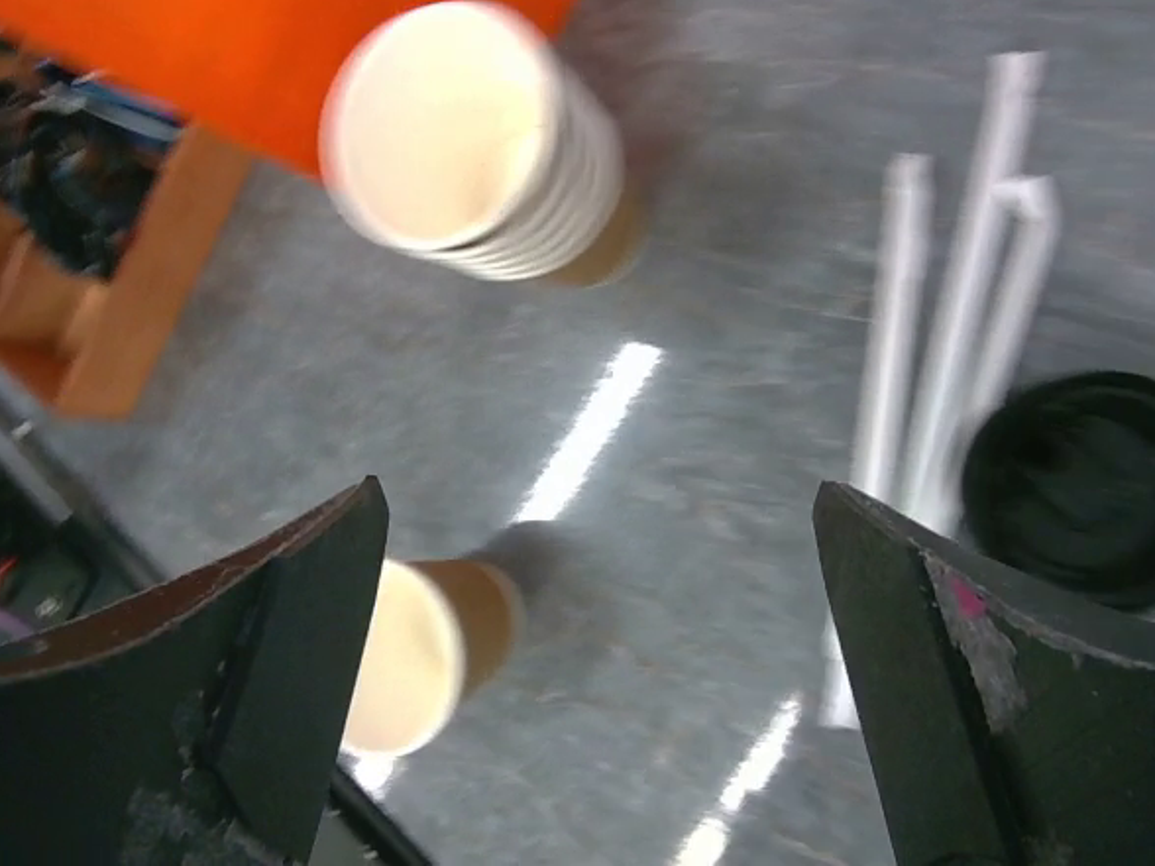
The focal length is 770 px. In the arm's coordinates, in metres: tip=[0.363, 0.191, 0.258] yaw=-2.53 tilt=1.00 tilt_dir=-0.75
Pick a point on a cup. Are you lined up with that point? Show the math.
Cup: at (444, 625)
Where the gripper would land, going straight down: (760, 486)
Error right in the picture ≈ -0.124 m
Error up in the picture ≈ -0.057 m
Picture right, in the arm's axes = (cos(yaw), sin(yaw)) = (cos(-2.53), sin(-2.53)) = (-0.819, -0.574)
Picture up, in the arm's axes = (-sin(yaw), cos(yaw)) = (0.574, -0.819)
Move = error right × picture right + error up × picture up = -0.124 × (-0.819, -0.574) + (-0.057) × (0.574, -0.819) = (0.069, 0.118) m
New position = tip + move = (0.363, 0.191) + (0.069, 0.118) = (0.432, 0.309) m
Length of the move = √(0.069² + 0.118²) = 0.137 m
Lined up (within 0.02 m)? 0.137 ≥ 0.02, so no
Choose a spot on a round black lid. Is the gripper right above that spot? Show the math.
Round black lid: at (1099, 474)
Where the gripper would land, going straight down: (760, 486)
Error right in the picture ≈ 0.138 m
Error up in the picture ≈ 0.005 m
Picture right, in the arm's axes = (cos(yaw), sin(yaw)) = (cos(-2.53), sin(-2.53)) = (-0.819, -0.574)
Picture up, in the arm's axes = (-sin(yaw), cos(yaw)) = (0.574, -0.819)
Move = error right × picture right + error up × picture up = 0.138 × (-0.819, -0.574) + 0.005 × (0.574, -0.819) = (-0.110, -0.083) m
New position = tip + move = (0.363, 0.191) + (-0.110, -0.083) = (0.253, 0.108) m
Length of the move = √((-0.110)² + (-0.083)²) = 0.138 m
Lined up (within 0.02 m)? 0.138 ≥ 0.02, so no
